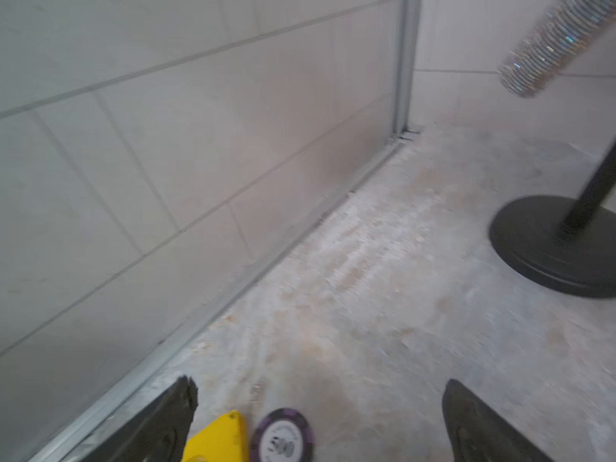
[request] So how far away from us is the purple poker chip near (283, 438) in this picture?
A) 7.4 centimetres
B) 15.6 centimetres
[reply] B
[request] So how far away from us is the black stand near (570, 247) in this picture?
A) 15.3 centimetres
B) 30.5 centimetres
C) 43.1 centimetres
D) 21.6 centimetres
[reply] D
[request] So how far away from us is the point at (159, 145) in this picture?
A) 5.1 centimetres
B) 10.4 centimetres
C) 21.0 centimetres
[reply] C
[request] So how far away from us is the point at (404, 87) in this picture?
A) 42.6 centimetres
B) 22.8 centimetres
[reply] A
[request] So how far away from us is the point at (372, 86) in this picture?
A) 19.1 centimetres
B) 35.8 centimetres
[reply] B
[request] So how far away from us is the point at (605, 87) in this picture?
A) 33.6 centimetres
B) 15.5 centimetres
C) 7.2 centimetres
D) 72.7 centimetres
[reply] A
